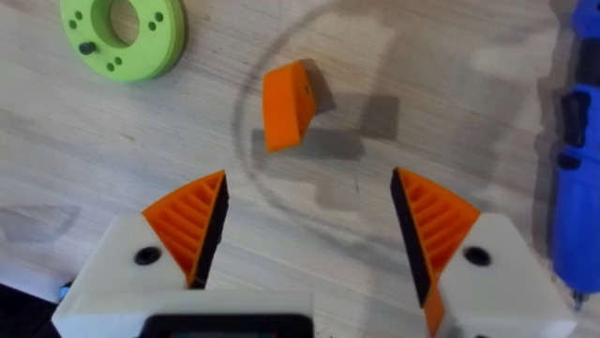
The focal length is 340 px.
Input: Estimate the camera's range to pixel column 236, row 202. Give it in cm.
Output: 31.2
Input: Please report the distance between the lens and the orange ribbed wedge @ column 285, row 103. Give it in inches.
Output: 7.4
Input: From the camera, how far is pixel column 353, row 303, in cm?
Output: 33.7
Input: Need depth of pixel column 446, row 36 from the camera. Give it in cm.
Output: 23.9
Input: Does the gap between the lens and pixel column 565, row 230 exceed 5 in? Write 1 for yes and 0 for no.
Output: 1
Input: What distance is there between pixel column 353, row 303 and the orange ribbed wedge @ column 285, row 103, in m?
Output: 0.234
